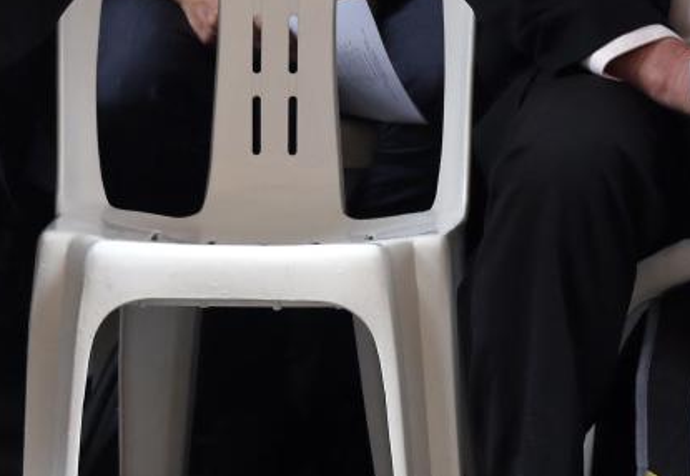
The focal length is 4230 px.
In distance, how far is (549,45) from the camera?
492 cm

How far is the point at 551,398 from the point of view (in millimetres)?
4391

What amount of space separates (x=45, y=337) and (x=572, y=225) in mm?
638

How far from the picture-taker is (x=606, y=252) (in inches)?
176

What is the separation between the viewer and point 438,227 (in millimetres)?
5061

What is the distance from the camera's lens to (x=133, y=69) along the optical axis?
18.5 ft

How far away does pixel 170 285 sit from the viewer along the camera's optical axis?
14.9ft

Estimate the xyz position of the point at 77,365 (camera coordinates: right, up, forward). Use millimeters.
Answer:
(-289, -138, 4570)

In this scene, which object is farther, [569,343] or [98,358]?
[98,358]

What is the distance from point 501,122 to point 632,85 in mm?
254

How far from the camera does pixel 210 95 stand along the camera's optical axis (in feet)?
18.8

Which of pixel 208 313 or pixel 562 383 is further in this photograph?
pixel 208 313

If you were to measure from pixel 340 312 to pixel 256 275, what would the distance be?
192 cm

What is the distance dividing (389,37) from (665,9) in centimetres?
73

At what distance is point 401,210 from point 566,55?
843mm

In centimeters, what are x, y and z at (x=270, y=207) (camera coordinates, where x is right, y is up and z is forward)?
(-10, 4, 539)

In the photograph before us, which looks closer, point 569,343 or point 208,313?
point 569,343

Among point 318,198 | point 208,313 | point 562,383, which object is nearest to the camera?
point 562,383

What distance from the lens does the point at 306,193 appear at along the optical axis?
539 cm

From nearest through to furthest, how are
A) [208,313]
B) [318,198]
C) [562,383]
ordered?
[562,383] < [318,198] < [208,313]

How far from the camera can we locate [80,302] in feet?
15.2

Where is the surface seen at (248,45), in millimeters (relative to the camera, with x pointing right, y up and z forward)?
(-123, 246, 5413)

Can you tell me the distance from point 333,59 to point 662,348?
87 centimetres
